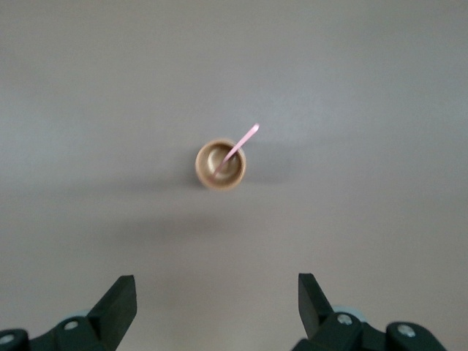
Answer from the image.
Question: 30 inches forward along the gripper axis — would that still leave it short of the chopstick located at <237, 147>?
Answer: No.

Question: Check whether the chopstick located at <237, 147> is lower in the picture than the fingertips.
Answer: No.

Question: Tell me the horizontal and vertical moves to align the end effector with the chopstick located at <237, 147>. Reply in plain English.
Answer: Approximately 0.6 inches to the right and 2.8 inches up.

